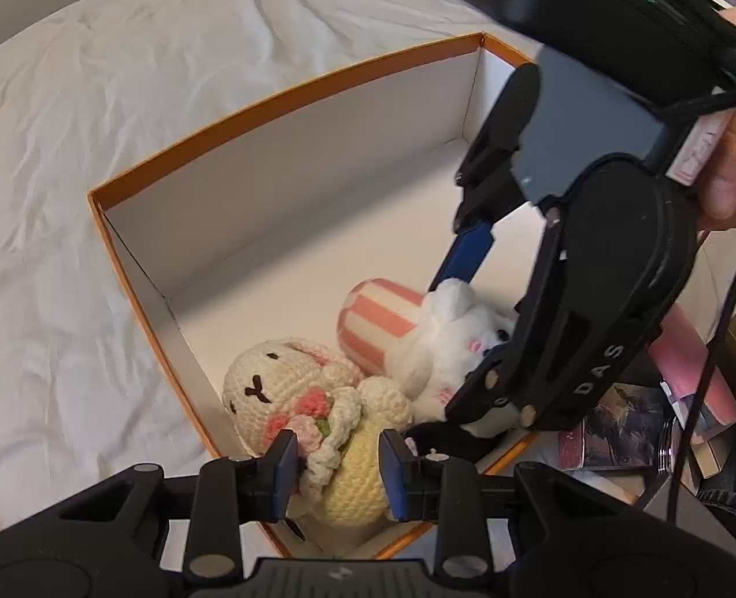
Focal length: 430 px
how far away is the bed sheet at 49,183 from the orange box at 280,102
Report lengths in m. 0.306
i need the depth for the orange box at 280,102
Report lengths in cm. 22.9
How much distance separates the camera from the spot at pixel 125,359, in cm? 26.1
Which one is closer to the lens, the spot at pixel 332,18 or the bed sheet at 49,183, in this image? bed sheet at 49,183
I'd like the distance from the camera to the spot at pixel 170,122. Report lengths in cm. 39.2
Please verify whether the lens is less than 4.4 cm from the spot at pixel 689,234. No
